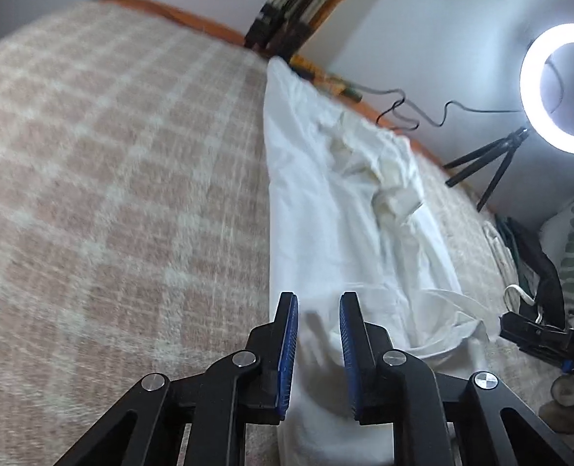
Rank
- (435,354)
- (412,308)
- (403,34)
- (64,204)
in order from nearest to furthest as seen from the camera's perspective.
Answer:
(64,204), (435,354), (412,308), (403,34)

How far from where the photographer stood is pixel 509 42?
14.14 inches

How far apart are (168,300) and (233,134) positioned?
0.516ft

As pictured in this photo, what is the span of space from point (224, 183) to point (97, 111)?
0.385 feet

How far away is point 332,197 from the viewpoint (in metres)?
0.25

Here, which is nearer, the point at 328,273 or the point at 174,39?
the point at 328,273

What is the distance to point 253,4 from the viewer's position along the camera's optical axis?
37.3 centimetres

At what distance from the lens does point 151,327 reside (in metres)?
0.13

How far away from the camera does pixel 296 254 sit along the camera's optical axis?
0.20m

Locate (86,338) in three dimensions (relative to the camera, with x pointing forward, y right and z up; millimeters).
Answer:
(110, -94, -49)

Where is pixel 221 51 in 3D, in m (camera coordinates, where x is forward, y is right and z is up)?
(0.326, -0.090, 0.228)

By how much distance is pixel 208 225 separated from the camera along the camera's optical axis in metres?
0.18

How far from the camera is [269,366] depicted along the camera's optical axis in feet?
0.26

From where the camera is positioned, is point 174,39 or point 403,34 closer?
point 174,39

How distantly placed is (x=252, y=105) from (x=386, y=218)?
0.577ft

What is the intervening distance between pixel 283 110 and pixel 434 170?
0.37m

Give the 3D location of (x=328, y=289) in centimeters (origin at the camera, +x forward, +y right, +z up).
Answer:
(19.5, 2.7, -3.7)

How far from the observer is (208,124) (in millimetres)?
236

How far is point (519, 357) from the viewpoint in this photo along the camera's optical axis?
1.020 feet

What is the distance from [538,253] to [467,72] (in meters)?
0.37

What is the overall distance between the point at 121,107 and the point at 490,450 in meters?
0.27

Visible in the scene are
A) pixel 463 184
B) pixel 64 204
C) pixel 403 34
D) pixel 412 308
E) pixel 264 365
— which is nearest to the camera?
pixel 264 365

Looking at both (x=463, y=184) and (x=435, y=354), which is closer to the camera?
(x=435, y=354)
